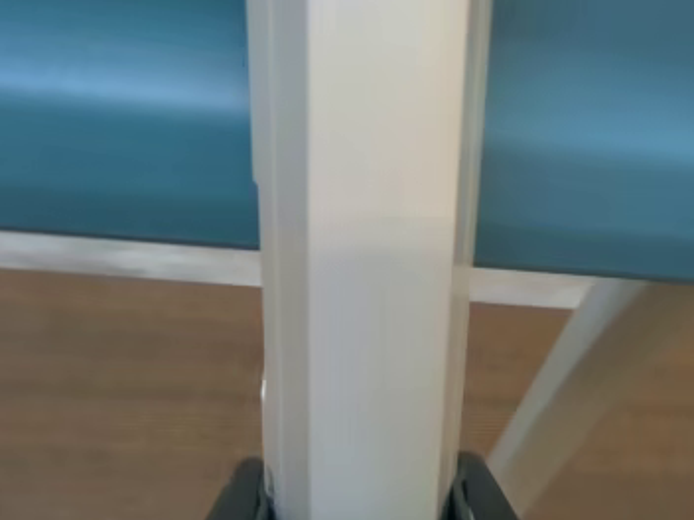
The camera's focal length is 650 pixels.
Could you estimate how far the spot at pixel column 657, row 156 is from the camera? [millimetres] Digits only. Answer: 71
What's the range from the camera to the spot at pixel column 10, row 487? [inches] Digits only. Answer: 11.6
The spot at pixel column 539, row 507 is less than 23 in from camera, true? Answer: yes
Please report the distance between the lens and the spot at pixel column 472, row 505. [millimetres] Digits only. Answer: 72
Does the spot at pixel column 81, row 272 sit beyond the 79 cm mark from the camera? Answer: no
